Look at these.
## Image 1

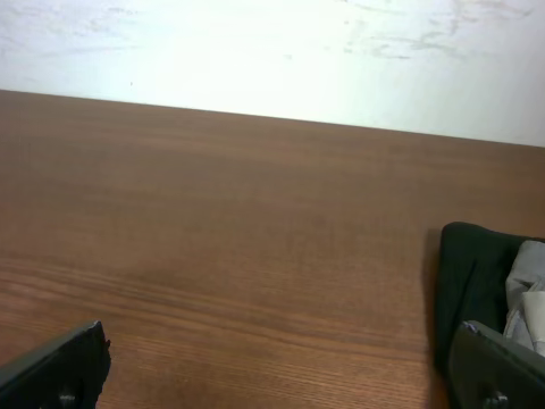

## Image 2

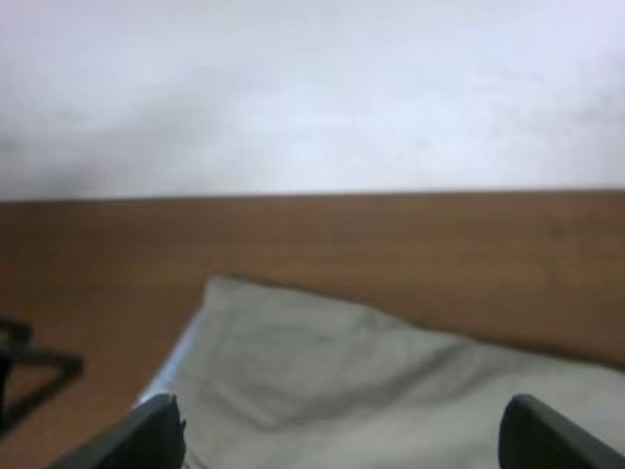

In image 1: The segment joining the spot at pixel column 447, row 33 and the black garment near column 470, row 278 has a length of 374 millimeters.
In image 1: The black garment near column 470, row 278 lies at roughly 310 millimeters from the camera.
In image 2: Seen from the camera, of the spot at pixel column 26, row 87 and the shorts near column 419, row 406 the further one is the spot at pixel column 26, row 87.
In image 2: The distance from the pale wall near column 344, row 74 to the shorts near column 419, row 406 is 381 millimeters.
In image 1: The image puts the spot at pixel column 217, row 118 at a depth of 605 millimeters.
